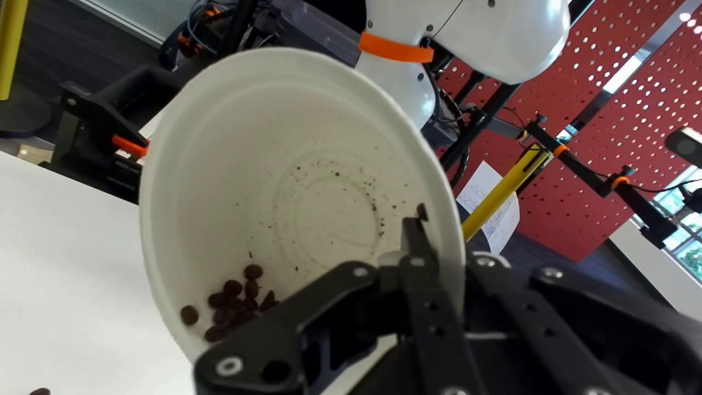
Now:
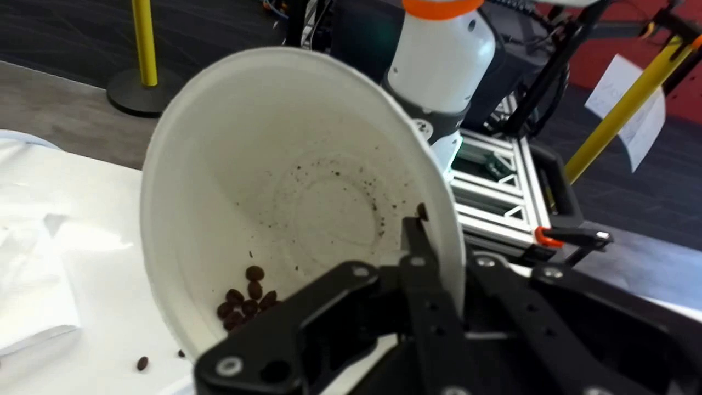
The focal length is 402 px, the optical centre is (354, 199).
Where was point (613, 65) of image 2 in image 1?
[480, 169]
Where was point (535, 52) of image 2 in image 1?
[447, 129]
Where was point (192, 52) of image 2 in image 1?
[64, 78]
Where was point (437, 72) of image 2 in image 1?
hidden
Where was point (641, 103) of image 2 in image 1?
[500, 203]
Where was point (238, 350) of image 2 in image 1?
on the gripper
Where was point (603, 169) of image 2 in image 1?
hidden
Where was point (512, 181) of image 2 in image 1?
hidden
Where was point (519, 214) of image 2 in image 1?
hidden
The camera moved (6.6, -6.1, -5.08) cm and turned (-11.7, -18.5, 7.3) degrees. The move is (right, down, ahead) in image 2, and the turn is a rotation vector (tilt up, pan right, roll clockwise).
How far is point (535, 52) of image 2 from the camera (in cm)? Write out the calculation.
Same point in image 1: (447, 129)
Lens distortion: small
With the camera's turn undone = (447, 129) rotated by (11.7, 18.5, -7.3) degrees = (595, -1)
Shift in x = 595 - 535 = 60 px
Pixels from centre = 595 - 354 = 241 px
Depth = (focal length * move right - pixels from centre * move ahead) / shift = (402 * 6.6 - 241 * (-5.08)) / 60 = (2653.2 - (-1224.28)) / 60 = 3877.48 / 60 = 64.6 cm
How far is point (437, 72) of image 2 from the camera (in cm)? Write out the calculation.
Same point in image 1: hidden, so can't triangulate
Depth by eye ~ 45.6 cm
